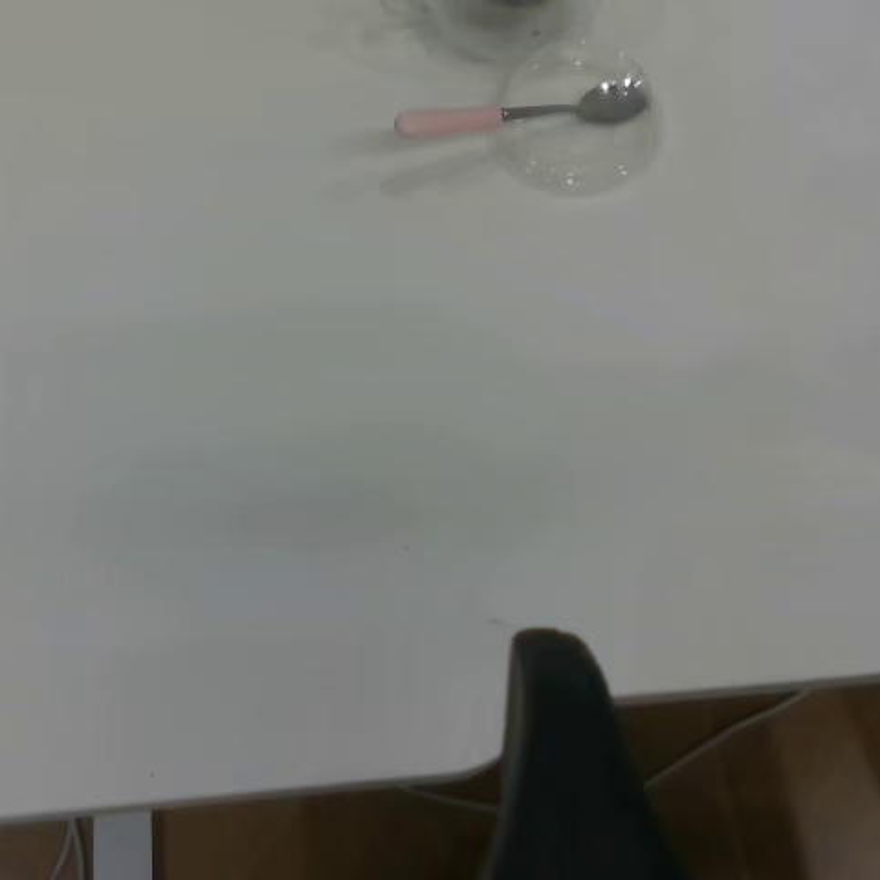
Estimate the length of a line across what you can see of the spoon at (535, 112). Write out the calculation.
True size ≈ 12.9 cm
Edges: (401, 133), (646, 96)
Apparent size = √((646 - 401)² + (133 - 96)²) = 248 px
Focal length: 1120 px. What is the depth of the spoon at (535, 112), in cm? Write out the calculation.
Distance = focal length × true size / apparent size = 1120 × 12.9 / 248 = 58.3 cm
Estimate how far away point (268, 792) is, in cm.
44.8
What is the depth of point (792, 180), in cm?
56.1
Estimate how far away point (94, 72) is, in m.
0.600
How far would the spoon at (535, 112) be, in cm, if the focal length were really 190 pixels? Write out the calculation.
Distance = focal length × true size / apparent size = 190 × 12.9 / 248 = 9.9 cm
